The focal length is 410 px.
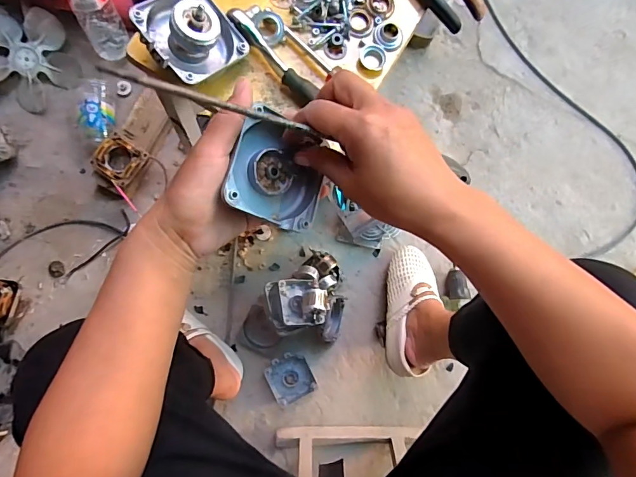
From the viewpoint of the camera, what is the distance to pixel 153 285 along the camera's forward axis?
0.30 m

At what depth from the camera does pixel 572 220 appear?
35.25 inches

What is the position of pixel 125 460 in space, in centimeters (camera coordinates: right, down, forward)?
(-13.6, 15.7, 29.3)

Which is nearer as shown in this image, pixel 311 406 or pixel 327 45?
pixel 327 45

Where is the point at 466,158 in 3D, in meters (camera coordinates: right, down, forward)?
(0.321, -0.172, 0.891)

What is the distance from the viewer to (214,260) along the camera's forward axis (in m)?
0.83

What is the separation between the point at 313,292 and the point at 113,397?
1.542ft

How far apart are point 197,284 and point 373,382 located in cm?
40.6

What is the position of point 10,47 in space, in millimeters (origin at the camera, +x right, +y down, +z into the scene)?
(-580, -361, 781)

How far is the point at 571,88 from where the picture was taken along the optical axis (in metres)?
0.93

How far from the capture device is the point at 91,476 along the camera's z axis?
0.28 metres

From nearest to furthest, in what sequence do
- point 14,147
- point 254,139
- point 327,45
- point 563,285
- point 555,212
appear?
point 563,285, point 254,139, point 327,45, point 14,147, point 555,212

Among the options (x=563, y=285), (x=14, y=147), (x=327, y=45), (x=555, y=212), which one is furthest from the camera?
(x=555, y=212)

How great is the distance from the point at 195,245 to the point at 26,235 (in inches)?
26.90

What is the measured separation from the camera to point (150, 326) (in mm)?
302

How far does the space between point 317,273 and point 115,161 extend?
1.427 ft

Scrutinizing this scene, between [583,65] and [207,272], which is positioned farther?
[583,65]

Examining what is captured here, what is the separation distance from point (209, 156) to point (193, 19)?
16.9cm

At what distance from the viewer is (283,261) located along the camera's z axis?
2.763 feet

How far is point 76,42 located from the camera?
83.7 cm

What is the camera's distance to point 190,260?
31.4cm

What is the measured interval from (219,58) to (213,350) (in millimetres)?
510

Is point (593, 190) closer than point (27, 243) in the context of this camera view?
No
